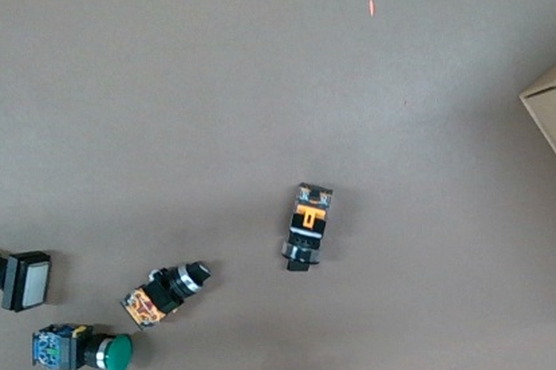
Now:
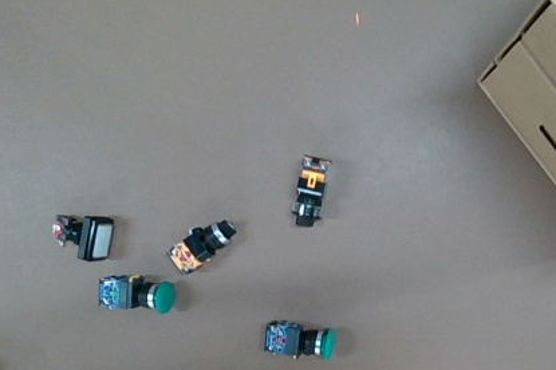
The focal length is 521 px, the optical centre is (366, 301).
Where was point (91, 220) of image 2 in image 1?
[19, 260]
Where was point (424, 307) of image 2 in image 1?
[439, 366]
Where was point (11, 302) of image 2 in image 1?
out of view
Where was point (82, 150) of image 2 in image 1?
[4, 166]
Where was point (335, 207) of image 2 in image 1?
[336, 246]
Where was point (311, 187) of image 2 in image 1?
[308, 226]
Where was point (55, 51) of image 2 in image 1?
out of view
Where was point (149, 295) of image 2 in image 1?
[99, 353]
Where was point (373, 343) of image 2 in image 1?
out of view
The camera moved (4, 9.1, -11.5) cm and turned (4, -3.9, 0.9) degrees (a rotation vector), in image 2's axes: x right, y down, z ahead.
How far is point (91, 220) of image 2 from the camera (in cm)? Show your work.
Same point in image 1: (19, 260)
Lens distortion: small
With the camera's turn undone = (19, 260) rotated by (-4, 3.9, -0.9) degrees = (69, 302)
Parallax in y = 302 - 220 = 82 px
Pixels from centre = 302 - 301 = 1 px
Depth = (focal length * move down - pixels from centre * move ahead) / parallax = (521 * 9.1 - 1 * (-11.5)) / 82 = (4741.1 - (-11.5)) / 82 = 4752.6 / 82 = 58.0 cm
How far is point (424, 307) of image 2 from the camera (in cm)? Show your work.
Same point in image 1: (439, 366)
Lens distortion: small
With the camera's turn undone = (439, 366) rotated by (-4, 3.9, -0.9) degrees = (478, 403)
Parallax in y = 403 - 307 = 96 px
Pixels from centre = 403 - 301 = 102 px
Depth = (focal length * move down - pixels from centre * move ahead) / parallax = (521 * 9.1 - 102 * (-11.5)) / 96 = (4741.1 - (-1173)) / 96 = 5914.1 / 96 = 61.6 cm
